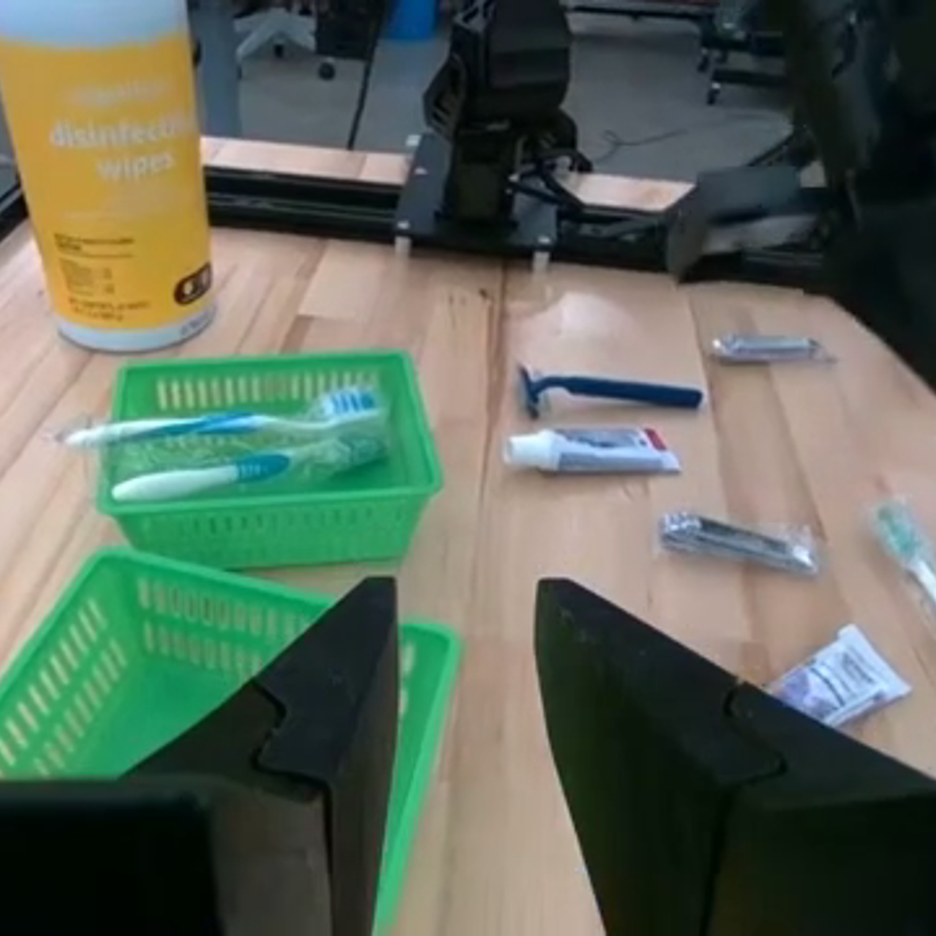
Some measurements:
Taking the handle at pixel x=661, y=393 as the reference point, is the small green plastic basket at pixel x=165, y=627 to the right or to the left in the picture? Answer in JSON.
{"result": "left"}
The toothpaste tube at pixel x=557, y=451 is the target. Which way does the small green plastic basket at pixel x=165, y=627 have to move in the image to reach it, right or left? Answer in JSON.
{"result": "right"}
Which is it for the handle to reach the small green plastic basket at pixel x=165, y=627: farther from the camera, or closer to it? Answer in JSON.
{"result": "closer"}
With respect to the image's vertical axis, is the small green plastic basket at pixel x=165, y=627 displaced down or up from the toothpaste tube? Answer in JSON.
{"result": "down"}
